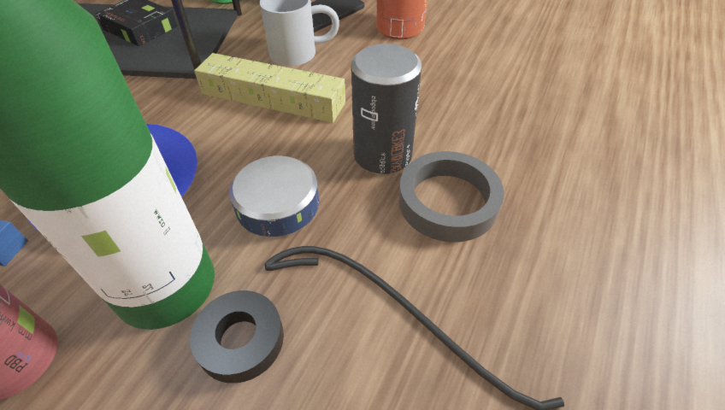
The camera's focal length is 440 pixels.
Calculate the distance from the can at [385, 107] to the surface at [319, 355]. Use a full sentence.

distance from the can at [385, 107] to the surface at [319, 355] is roughly 22.6cm

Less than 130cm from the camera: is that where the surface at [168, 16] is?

yes

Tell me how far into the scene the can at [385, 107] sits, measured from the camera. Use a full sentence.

The range from the camera to the can at [385, 107] is 41.3cm.

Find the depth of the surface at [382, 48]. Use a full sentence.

The picture puts the surface at [382, 48] at a depth of 42.6cm.

